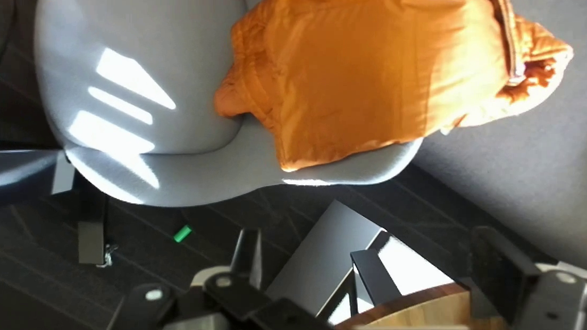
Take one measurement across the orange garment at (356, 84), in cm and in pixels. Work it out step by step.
Actual size ~ 63.1 cm
Edges: (221, 84), (559, 84)
Size in the image = 559 - 221 = 338 px
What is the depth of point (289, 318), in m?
0.09
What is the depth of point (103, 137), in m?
0.89
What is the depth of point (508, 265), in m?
0.13
